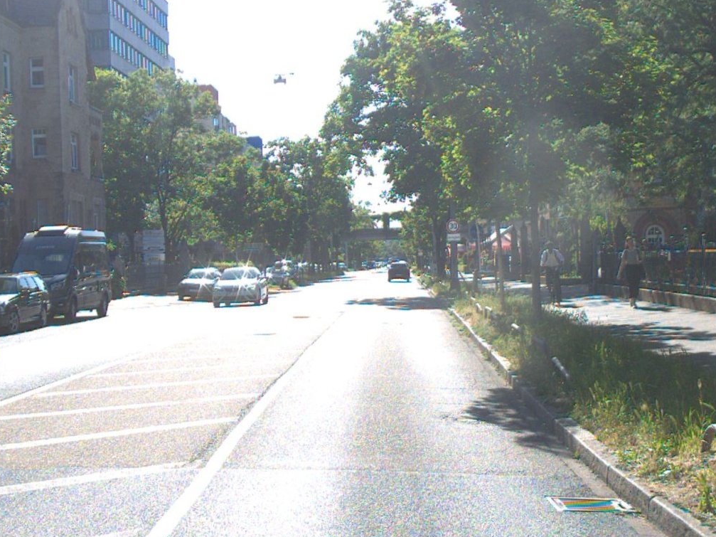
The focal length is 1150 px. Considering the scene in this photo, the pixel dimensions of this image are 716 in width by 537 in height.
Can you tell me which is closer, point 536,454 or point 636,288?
point 536,454

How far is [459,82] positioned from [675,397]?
10264mm

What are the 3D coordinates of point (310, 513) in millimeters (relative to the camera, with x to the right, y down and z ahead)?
(-302, 1489, 7331)

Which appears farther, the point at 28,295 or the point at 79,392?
the point at 28,295

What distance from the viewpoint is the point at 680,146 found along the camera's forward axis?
126ft

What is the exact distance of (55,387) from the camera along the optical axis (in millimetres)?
14681

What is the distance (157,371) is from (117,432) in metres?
6.08

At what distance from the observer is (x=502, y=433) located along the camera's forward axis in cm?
1083

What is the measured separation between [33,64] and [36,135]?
574 cm

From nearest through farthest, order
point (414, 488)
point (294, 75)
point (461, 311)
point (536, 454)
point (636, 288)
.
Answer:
point (414, 488)
point (536, 454)
point (636, 288)
point (461, 311)
point (294, 75)

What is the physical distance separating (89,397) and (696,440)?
771 centimetres

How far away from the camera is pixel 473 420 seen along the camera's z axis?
38.3ft

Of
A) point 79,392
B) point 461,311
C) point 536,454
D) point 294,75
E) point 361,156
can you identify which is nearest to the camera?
point 536,454

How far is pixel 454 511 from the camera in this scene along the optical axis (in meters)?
7.37

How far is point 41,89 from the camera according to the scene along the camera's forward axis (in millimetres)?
60487

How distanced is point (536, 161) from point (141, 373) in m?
7.50

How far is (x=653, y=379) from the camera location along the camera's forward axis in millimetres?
11998

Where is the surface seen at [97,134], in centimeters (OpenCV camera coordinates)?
(-1525, -752, 6741)

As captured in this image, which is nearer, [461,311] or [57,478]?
[57,478]

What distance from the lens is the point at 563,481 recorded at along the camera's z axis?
857 centimetres

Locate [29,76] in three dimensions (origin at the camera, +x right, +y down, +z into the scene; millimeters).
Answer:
(-17200, -9585, 60250)

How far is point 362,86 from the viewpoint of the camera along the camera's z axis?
5288cm

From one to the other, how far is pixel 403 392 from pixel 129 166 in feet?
217
